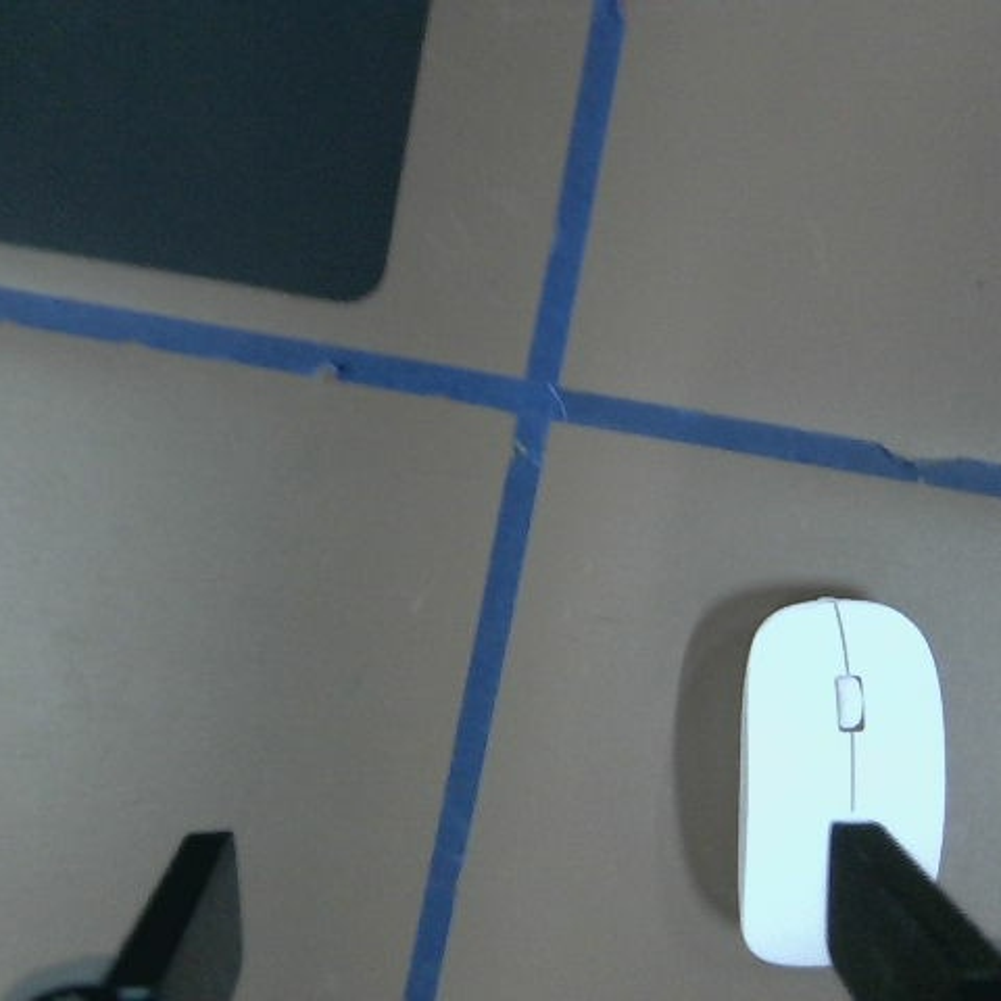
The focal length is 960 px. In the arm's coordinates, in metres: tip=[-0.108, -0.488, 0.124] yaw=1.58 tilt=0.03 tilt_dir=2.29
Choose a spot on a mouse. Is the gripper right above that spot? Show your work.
Mouse: at (841, 783)
Where the gripper would land: (486, 668)
Gap right in the picture ≈ 0.096 m
Gap up in the picture ≈ -0.027 m
Picture right, in the arm's axes = (cos(yaw), sin(yaw)) = (cos(1.58), sin(1.58)) = (-0.009, 1.000)
Picture up, in the arm's axes = (-sin(yaw), cos(yaw)) = (-1.000, -0.009)
Move = gap right · picture right + gap up · picture up = 0.096 · (-0.009, 1.000) + (-0.027) · (-1.000, -0.009) = (0.026, 0.096) m
New position = tip + move = (-0.108, -0.488) + (0.026, 0.096) = (-0.082, -0.392) m
Distance to move = √(0.026² + 0.096²) = 0.099 m
Lined up (within 0.02 m)? 0.099 ≥ 0.02, so no
